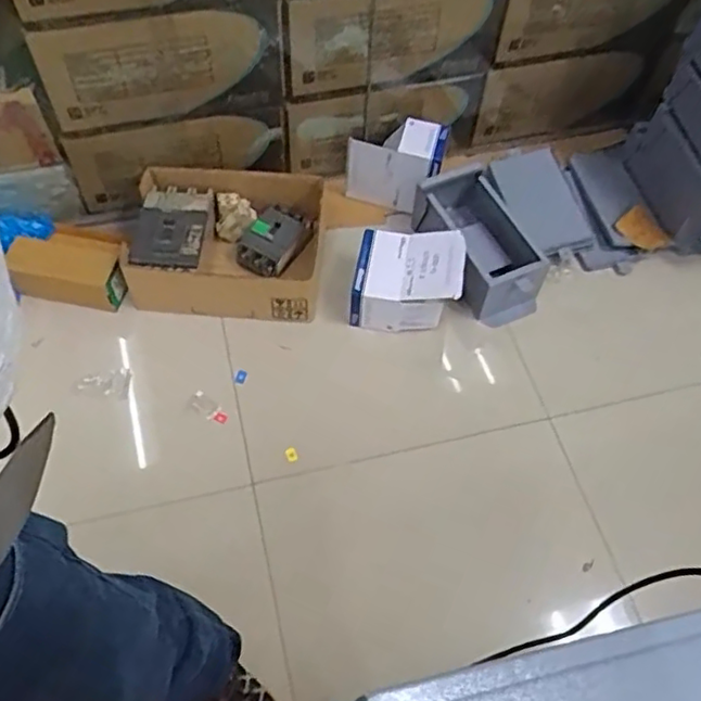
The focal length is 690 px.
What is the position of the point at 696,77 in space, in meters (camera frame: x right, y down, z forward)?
(0.657, -0.519, 1.313)

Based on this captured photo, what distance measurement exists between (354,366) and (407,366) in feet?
0.38

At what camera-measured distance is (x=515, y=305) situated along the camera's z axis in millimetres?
1411

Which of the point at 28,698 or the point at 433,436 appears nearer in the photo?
the point at 28,698

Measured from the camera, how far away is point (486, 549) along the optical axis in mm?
1474

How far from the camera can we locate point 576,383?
1418mm

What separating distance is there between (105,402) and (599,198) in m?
1.21

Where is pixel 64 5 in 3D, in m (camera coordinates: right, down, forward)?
(-0.509, -0.613, 1.229)

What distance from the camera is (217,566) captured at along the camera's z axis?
119.1 centimetres

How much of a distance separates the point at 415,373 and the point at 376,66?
708 mm

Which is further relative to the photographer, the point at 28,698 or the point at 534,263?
the point at 534,263

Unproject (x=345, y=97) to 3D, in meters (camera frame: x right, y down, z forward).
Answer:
(-0.010, -0.534, 1.454)

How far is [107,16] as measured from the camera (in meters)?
1.25

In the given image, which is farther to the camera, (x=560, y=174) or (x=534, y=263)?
(x=560, y=174)

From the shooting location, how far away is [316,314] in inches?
57.03

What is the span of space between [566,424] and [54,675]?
3.656 feet

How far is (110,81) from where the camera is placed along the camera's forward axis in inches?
52.42

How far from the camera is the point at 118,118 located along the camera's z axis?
1399mm

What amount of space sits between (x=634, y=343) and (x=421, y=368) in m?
0.46

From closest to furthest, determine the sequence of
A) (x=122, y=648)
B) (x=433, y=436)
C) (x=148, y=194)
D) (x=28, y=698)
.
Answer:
(x=28, y=698) < (x=122, y=648) < (x=433, y=436) < (x=148, y=194)

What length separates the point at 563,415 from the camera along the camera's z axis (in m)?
1.36

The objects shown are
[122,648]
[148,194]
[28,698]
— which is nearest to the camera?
[28,698]

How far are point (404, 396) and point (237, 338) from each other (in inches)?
14.52
